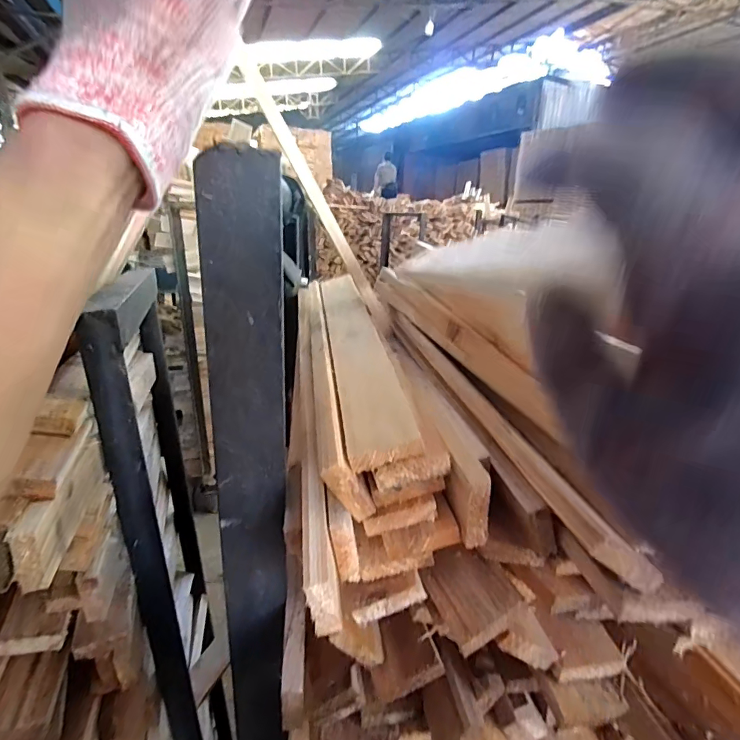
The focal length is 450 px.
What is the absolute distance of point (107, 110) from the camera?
6.87 inches

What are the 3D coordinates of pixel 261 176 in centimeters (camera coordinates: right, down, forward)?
(-6.3, -11.1, 26.0)

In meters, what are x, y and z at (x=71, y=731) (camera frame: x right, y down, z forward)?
(-0.262, 0.319, 0.381)

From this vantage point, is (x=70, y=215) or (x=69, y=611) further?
(x=69, y=611)

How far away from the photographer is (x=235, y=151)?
25.6cm

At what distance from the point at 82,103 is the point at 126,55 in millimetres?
26

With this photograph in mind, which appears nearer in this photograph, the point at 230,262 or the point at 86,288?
the point at 86,288

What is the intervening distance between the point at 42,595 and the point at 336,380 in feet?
1.005

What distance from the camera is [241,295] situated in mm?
283

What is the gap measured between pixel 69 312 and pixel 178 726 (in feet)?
1.809

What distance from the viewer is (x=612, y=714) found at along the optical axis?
30.2 cm

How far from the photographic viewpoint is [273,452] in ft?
1.050

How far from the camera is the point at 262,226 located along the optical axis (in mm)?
271

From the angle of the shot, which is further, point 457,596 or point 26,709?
point 26,709

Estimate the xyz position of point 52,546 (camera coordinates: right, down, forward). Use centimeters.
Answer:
(-20.4, 11.4, 28.2)

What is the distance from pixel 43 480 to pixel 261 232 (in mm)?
217

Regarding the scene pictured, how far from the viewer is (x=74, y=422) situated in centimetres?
35.2

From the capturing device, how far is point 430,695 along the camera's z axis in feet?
1.233

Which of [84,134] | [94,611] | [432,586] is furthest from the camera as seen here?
[94,611]

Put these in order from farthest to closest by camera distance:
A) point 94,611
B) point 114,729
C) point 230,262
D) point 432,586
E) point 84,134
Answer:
1. point 114,729
2. point 94,611
3. point 432,586
4. point 230,262
5. point 84,134

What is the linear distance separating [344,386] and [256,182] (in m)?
0.185

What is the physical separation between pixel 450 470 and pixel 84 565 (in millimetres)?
288

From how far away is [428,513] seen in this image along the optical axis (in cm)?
30.7
